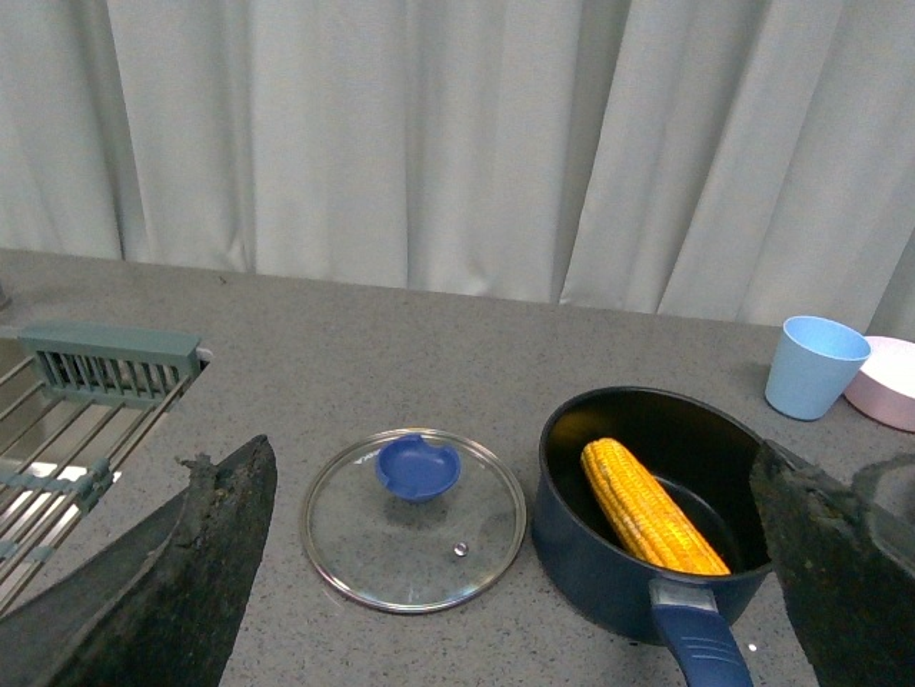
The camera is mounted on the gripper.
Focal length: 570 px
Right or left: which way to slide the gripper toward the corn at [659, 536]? right
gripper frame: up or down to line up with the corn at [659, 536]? down
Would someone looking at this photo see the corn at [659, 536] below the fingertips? yes
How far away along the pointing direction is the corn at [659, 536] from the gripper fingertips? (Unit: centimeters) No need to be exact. around 17 centimeters
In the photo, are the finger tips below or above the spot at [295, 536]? above
